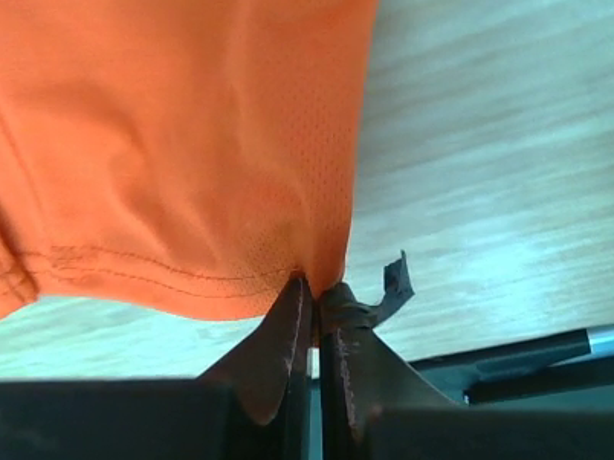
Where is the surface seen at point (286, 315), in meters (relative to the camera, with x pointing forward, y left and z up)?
(0.121, 0.004, -0.017)

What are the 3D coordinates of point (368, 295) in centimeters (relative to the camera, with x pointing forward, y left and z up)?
(18.5, -1.9, -2.0)

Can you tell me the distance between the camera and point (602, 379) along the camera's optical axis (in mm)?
184

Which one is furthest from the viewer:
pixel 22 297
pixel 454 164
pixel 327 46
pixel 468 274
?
pixel 22 297

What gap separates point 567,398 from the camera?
0.621 ft

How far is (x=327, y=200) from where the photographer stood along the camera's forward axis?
0.493 ft

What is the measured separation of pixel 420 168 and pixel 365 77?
29mm

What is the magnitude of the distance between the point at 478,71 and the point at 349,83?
31mm

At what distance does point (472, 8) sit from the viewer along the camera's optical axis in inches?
5.11

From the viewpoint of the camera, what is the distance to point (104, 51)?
14.5 centimetres

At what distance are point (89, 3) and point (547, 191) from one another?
0.121m

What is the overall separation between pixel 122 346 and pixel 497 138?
0.149 meters

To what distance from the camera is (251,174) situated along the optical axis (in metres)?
0.155

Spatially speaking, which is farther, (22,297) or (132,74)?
(22,297)

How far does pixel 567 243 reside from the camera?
16.3cm

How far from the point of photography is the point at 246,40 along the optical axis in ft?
0.440

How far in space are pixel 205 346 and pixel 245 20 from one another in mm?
120

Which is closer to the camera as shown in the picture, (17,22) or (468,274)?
(17,22)

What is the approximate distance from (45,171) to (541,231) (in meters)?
0.138

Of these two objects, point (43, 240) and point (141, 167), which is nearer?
point (141, 167)

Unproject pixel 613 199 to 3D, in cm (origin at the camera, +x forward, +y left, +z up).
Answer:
(15.2, -8.0, 0.8)

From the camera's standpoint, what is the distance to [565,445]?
3.2cm

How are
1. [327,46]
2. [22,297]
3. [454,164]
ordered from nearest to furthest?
[327,46] < [454,164] < [22,297]
